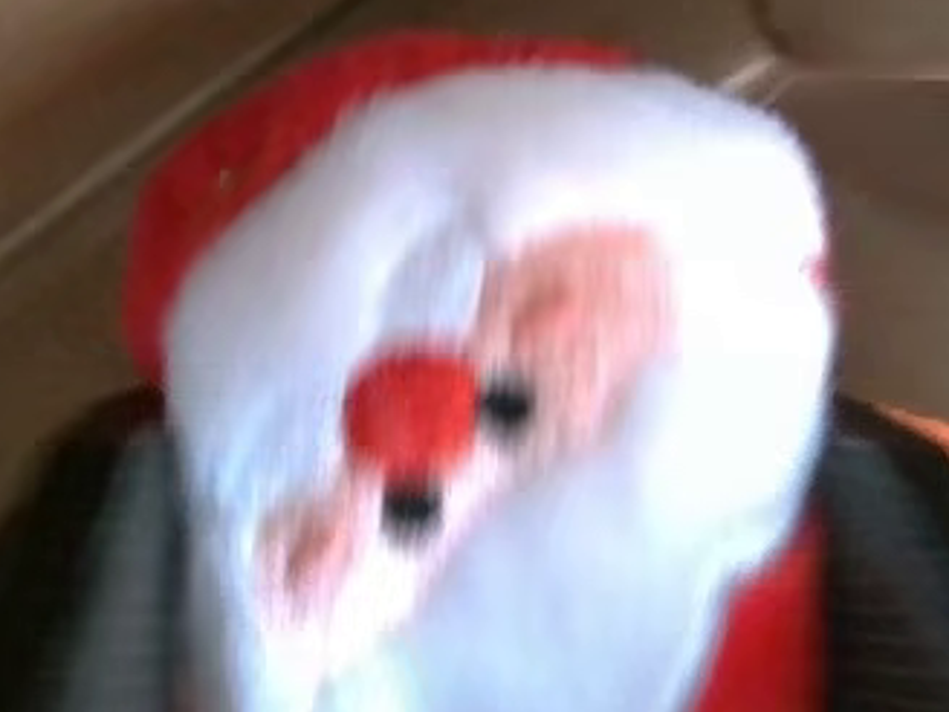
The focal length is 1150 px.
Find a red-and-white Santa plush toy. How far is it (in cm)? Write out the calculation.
Position in the image: (484, 314)
Endpoints: (191, 555), (805, 504)
Apparent span = sqrt((805 - 191)^2 + (555 - 504)^2) = 616 px
Real span: about 4.4 cm
Depth = focal length * real span / apparent span = 1150 * 4.4 / 616 = 8.2 cm
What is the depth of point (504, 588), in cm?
7.7
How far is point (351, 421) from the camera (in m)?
0.078
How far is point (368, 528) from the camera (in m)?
0.078
